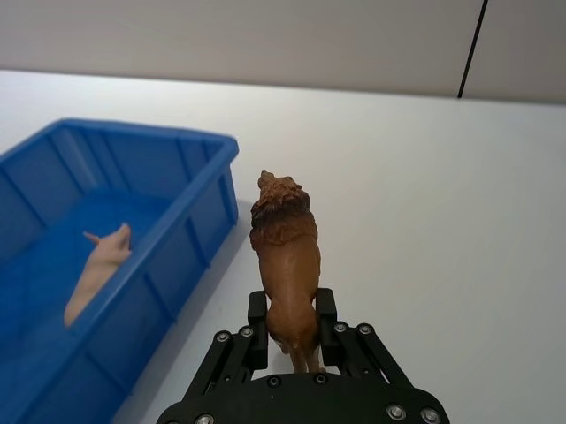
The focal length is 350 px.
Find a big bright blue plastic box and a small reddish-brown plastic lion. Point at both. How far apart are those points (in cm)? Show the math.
Big bright blue plastic box: at (141, 132), depth ≈ 27.9 cm
Small reddish-brown plastic lion: at (285, 255), depth ≈ 16.1 cm
Offset across the image ≈ 14.2 cm
Depth offset = 27.9 - 16.1 = 11.8 cm
Distance = √(offset across the image² + depth offset²) = √(14.2² + 11.8²) = 18.5 cm
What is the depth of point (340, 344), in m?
0.141
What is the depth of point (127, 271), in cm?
17.5
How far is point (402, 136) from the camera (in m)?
0.377
